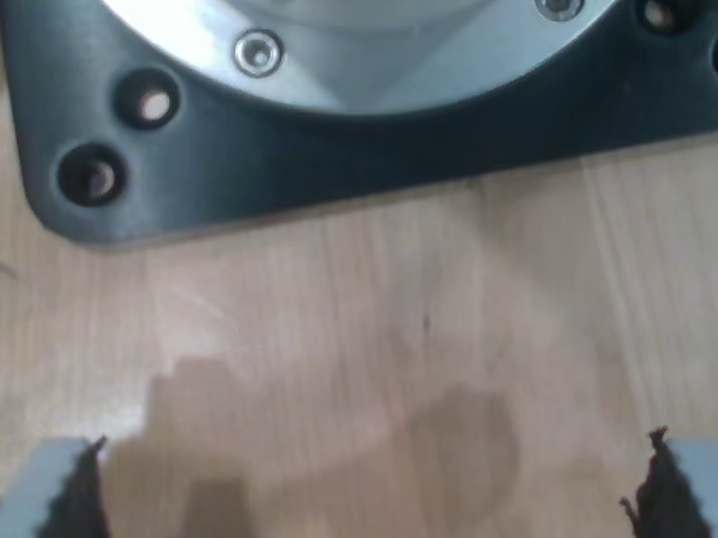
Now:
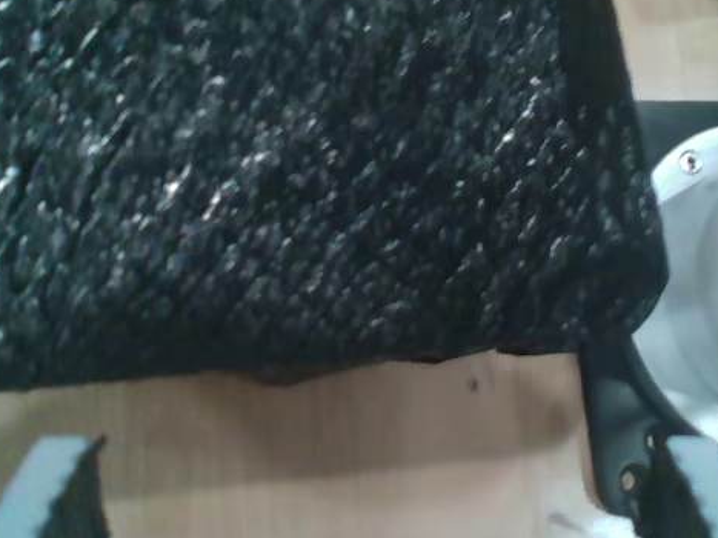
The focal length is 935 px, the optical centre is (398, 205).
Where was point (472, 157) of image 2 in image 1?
out of view
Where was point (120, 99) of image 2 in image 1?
out of view
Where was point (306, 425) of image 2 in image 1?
out of view
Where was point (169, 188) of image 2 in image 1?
out of view
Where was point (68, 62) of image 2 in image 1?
out of view
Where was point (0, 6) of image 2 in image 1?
out of view
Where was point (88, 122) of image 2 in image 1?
out of view
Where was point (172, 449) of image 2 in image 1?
out of view
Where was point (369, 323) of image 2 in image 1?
out of view
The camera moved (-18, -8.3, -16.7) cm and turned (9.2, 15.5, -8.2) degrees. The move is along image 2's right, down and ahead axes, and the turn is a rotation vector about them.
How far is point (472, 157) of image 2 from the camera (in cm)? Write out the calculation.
Match in image 1: out of view, so can't triangulate
Depth ≈ 21.6 cm
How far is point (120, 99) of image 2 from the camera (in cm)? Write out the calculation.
Match in image 1: out of view, so can't triangulate
Depth ≈ 19.6 cm
